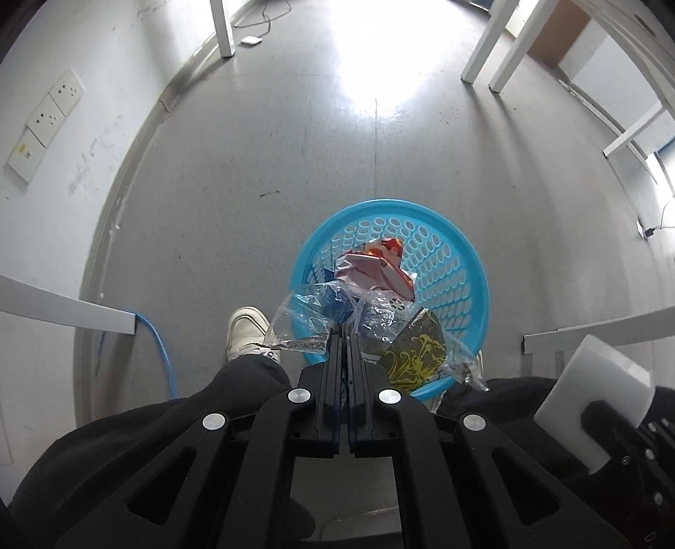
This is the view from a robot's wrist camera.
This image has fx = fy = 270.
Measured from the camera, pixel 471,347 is 327 mm away.
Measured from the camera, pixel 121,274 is 539 mm away.
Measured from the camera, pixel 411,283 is 374 mm away.
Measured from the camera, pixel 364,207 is 360 mm away.
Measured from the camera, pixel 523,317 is 604 mm away.
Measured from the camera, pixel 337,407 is 83 mm away.
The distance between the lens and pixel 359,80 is 785 mm.
